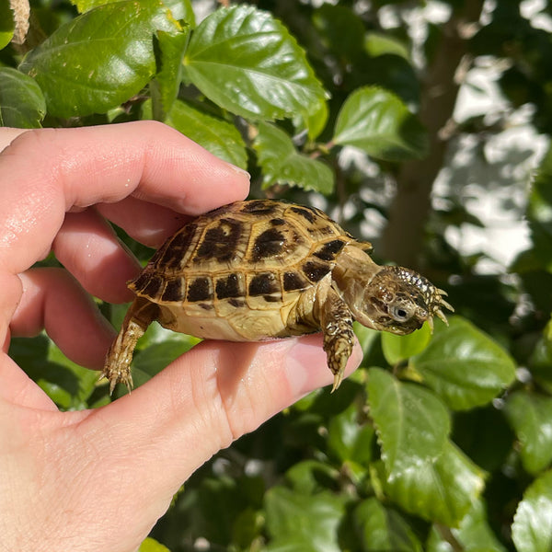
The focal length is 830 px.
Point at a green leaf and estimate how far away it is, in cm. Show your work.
Pixel: (252, 65)
Endpoints: (195, 30), (318, 106)
Apparent span = sqrt((318 - 195)^2 + (106 - 30)^2) = 145 px
True span: about 4.7 cm
Depth = focal length * true span / apparent span = 830 * 4.7 / 145 = 26.9 cm
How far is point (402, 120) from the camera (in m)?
0.322
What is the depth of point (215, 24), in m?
0.266
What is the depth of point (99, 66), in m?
0.238
